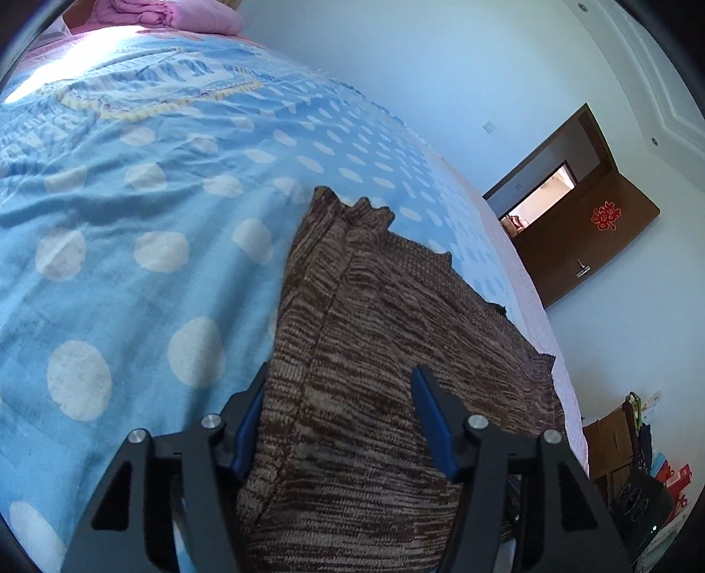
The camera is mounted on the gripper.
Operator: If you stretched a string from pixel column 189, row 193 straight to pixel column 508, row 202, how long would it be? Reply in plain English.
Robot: Between pixel column 189, row 193 and pixel column 508, row 202, the distance is 468.2 cm.
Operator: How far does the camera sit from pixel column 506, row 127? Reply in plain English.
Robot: The estimated depth of pixel column 506, row 127 from the camera is 160.2 cm.
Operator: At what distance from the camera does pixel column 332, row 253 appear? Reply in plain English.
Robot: Pixel column 332, row 253 is at a depth of 16.7 cm.
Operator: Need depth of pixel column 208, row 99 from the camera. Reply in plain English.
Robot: The estimated depth of pixel column 208, row 99 from the camera is 20.7 cm.
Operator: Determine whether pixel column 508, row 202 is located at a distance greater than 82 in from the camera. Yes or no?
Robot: Yes.
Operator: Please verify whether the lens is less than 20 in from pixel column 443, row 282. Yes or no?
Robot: Yes.
